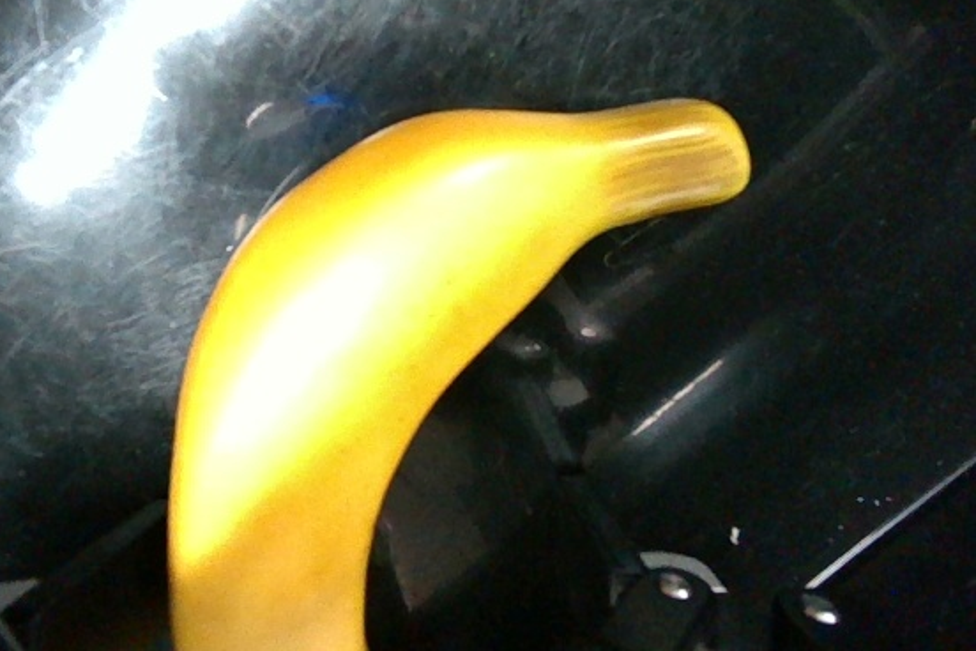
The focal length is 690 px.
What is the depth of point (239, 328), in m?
0.095
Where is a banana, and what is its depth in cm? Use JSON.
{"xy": [375, 315], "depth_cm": 9.3}
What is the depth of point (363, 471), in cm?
9.7
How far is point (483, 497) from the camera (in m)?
0.144
